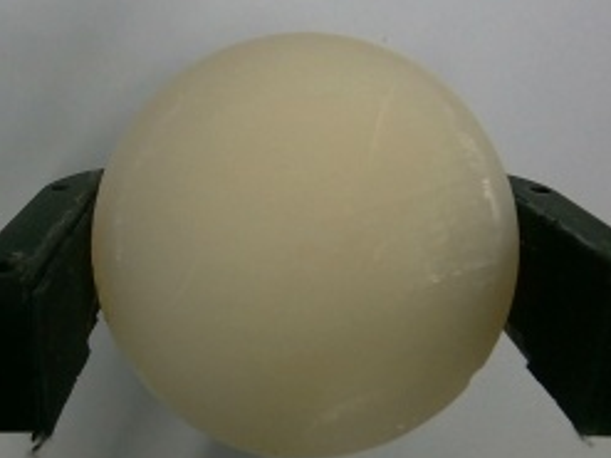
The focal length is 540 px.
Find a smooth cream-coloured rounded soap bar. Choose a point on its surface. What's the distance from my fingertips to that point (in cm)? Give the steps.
Where the fingertips would meet: at (290, 206), depth ≈ 11.4 cm
Smooth cream-coloured rounded soap bar: at (305, 241), depth ≈ 7.3 cm
Forward = object depth - fingertip depth = 7.3 - 11.4 = -4.1 cm
Right of the fingertips ≈ -0.1 cm
Down from the fingertips ≈ 0.2 cm
Straight-line distance = √(forward² + right² + down²) = √((-4.1)² + (-0.1)² + 0.2²) = 4.1 cm
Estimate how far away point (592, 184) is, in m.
0.145
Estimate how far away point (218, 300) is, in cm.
7.4
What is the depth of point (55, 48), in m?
0.138
